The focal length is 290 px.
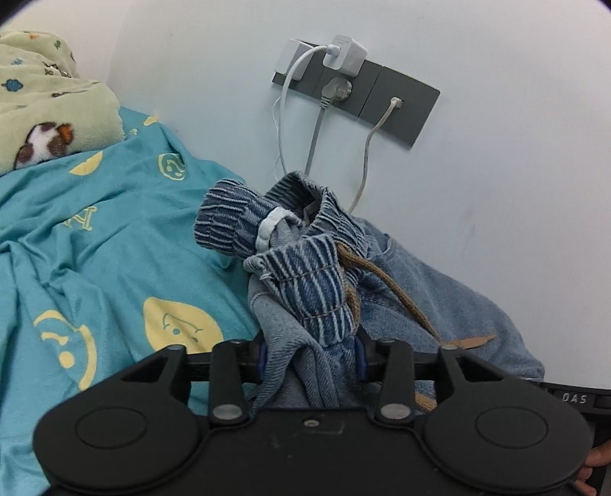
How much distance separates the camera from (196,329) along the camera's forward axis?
17.7 cm

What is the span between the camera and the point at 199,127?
494 mm

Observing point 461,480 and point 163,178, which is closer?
point 461,480

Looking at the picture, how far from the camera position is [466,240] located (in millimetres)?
314

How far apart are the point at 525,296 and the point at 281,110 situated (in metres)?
0.428

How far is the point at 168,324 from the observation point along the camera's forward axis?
17.1 cm

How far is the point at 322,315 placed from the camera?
13.3cm

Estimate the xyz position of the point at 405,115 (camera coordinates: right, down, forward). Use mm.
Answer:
(115, -182, 303)

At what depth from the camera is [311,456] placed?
1.86 inches

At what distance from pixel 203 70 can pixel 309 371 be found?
58.5 centimetres

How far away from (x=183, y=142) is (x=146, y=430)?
0.615 metres

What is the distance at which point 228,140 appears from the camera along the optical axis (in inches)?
18.32

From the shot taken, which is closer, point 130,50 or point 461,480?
point 461,480

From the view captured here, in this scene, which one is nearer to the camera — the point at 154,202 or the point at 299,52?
the point at 154,202

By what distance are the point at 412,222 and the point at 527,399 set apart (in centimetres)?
31.4

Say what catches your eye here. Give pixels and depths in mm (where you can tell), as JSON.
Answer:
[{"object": "teal sheet", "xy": [94, 247], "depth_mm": 191}, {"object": "brown drawstring", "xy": [409, 305]}, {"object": "pale green fleece blanket", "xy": [49, 113]}, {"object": "wall socket panel", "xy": [362, 90], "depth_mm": 317}, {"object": "striped elastic waistband", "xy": [306, 282], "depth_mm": 133}]

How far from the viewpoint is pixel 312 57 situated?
1.066 feet

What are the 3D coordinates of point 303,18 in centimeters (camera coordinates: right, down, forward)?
(-1.4, -37.4, 31.7)
